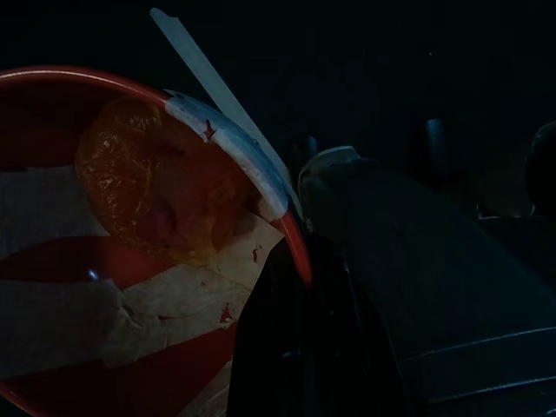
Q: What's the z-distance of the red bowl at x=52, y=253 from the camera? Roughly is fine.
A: 13 centimetres
